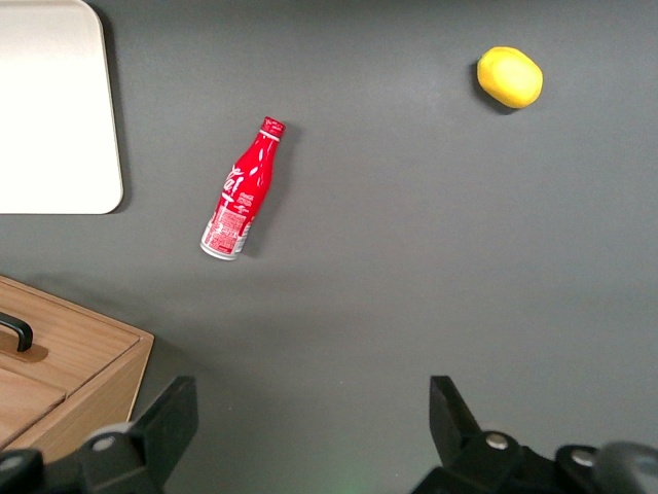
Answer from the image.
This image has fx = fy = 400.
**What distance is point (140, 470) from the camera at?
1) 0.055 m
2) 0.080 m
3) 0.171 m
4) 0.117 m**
2

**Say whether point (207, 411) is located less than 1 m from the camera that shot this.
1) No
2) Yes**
2

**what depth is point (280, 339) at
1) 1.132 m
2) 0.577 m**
2

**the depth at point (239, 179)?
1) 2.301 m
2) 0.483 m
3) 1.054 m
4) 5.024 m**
2

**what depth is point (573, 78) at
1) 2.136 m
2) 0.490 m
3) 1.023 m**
2

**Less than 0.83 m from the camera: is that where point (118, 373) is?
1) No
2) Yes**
2

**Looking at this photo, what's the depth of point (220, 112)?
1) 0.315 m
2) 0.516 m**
2

